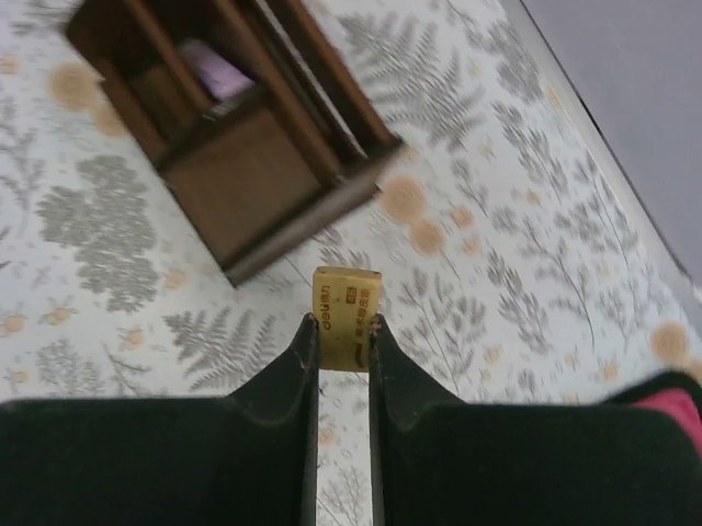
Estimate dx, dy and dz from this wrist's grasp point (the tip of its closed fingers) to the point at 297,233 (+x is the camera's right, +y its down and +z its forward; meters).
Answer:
(-0.037, -0.043, 0.160)

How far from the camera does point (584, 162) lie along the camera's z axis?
0.402 m

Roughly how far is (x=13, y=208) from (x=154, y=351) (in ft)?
0.527

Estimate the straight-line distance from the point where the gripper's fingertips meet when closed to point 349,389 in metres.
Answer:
0.236

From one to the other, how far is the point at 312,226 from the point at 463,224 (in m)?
0.146

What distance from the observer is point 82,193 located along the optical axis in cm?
35.0

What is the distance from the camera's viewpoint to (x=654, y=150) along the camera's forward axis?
390 mm

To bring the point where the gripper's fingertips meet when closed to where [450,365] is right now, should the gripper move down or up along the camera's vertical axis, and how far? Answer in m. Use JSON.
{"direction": "down", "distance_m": 0.067}

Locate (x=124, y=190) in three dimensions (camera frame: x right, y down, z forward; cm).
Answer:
(-18.8, -6.4, 35.4)

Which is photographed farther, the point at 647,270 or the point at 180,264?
the point at 647,270

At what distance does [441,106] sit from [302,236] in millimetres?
177

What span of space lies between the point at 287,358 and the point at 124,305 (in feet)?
0.996

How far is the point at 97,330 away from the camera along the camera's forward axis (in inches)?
13.69

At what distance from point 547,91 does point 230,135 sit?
302 millimetres

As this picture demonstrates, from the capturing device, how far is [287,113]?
9.65 inches

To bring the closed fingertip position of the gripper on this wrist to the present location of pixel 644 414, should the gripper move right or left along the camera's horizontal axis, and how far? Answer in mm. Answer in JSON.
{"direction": "right", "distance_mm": 25}

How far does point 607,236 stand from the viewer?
1.320ft

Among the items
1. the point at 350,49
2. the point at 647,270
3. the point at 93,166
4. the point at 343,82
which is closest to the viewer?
the point at 343,82

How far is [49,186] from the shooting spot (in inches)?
13.67

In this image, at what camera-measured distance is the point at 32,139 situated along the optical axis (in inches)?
13.66

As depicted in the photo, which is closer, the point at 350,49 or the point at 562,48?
the point at 350,49

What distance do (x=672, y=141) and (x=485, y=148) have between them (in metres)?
0.159

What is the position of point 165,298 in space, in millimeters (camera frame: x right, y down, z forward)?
(-154, 25, 355)

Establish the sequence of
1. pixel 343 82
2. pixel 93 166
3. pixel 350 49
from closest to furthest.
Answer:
pixel 343 82
pixel 93 166
pixel 350 49

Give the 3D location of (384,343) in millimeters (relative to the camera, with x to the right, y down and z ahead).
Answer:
(9, 20, 115)

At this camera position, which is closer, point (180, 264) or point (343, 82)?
point (343, 82)

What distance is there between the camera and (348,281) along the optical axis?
0.136m
